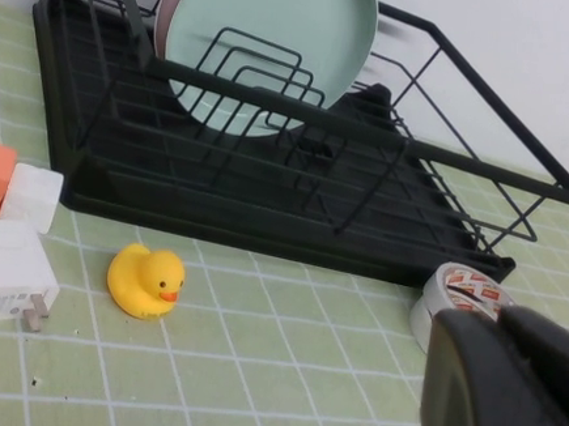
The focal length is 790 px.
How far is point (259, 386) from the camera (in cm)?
49.8
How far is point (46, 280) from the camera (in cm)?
44.9
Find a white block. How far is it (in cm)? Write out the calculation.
Position in the image: (34, 190)
Edges: (8, 189), (56, 205)
Size in pixels = sqrt((56 - 8)^2 + (205 - 189)^2) = 51 px
Physical size: about 3.2 cm
Depth = focal length * physical size / size in pixels = 790 * 3.2 / 51 = 49.6 cm
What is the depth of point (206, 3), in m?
0.676
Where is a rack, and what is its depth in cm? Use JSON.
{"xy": [339, 190], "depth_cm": 74.6}
